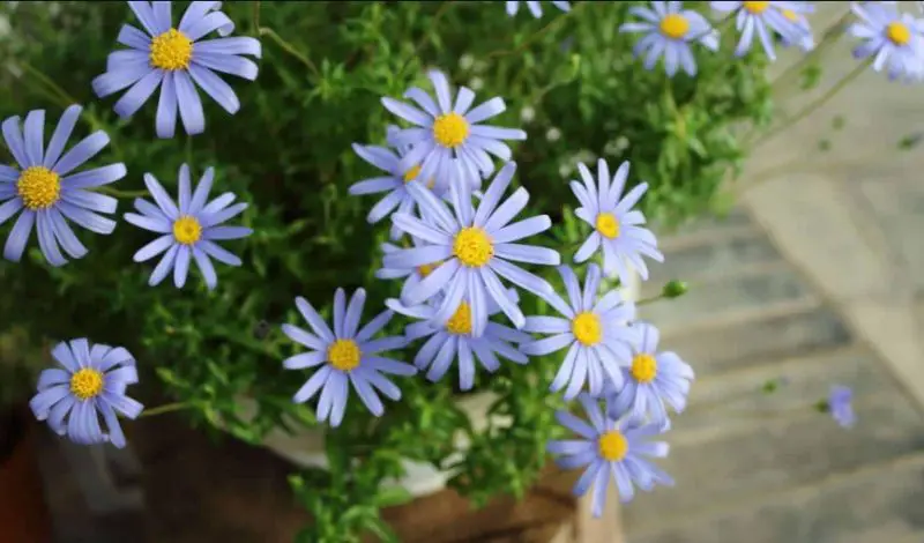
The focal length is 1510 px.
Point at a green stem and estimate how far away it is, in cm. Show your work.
Position in the image: (816, 103)
Endpoints: (751, 149), (871, 61)
Apparent size = √((871 − 751)² + (149 − 61)²) = 149 px
Real size ≈ 4.4 cm
Distance from the camera = focal length × real size ÷ apparent size = 1510 × 4.4 ÷ 149 = 44.6 cm
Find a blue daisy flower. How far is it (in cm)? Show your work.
Position in the image: (472, 250)
Endpoints: (387, 254), (560, 257)
Apparent size = √((560 − 387)² + (257 − 254)²) = 173 px
Real size ≈ 3.6 cm
Distance from the camera = focal length × real size ÷ apparent size = 1510 × 3.6 ÷ 173 = 31.4 cm
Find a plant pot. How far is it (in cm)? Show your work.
Position in the image: (415, 471)
Endpoints: (290, 461), (636, 298)
Apparent size = √((636 − 290)² + (461 − 298)²) = 382 px
Real size ≈ 10.3 cm
Distance from the camera = focal length × real size ÷ apparent size = 1510 × 10.3 ÷ 382 = 40.7 cm
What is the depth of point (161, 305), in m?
0.368
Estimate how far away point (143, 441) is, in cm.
44.0
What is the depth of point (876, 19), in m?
0.397
